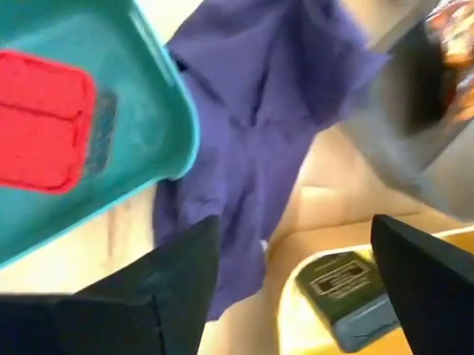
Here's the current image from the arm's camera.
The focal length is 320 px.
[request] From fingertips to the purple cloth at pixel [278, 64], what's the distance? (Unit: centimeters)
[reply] 13.8
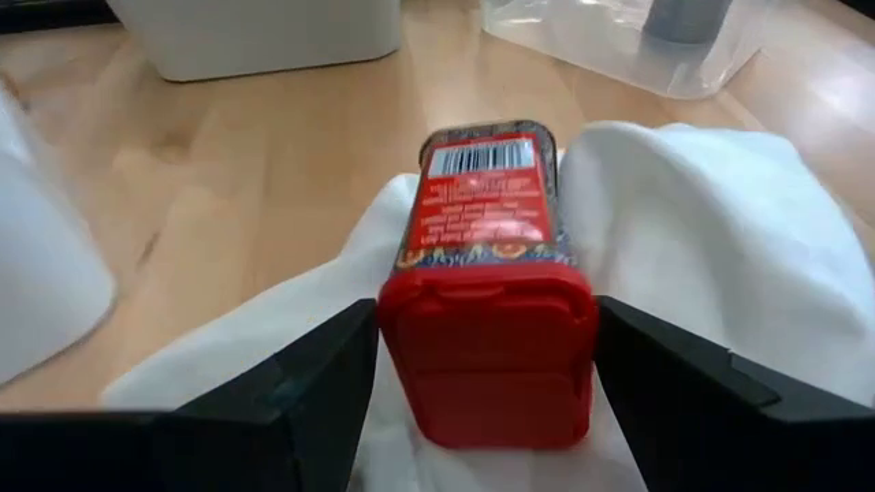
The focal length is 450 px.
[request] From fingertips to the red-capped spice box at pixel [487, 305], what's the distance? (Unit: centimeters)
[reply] 2.1
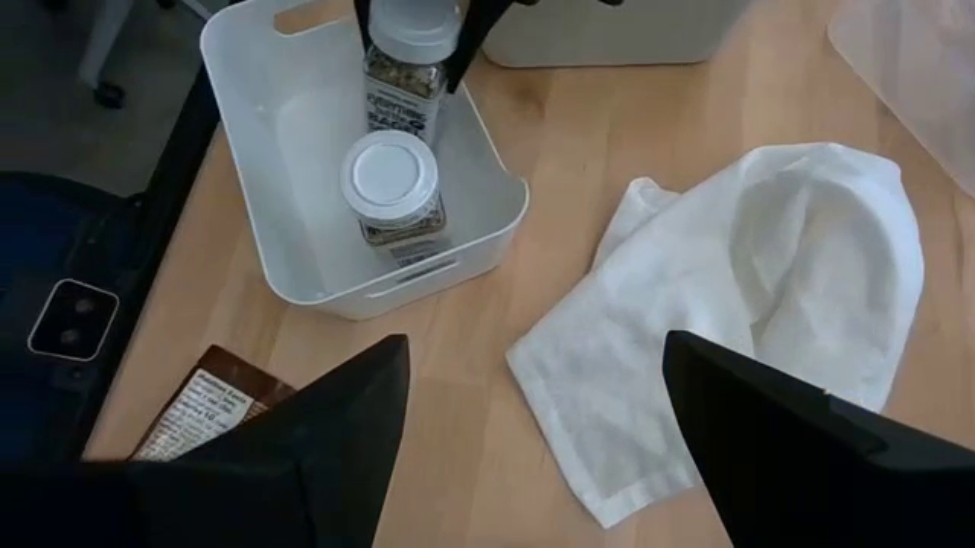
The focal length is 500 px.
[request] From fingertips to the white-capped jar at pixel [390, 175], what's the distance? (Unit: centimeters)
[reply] 14.0
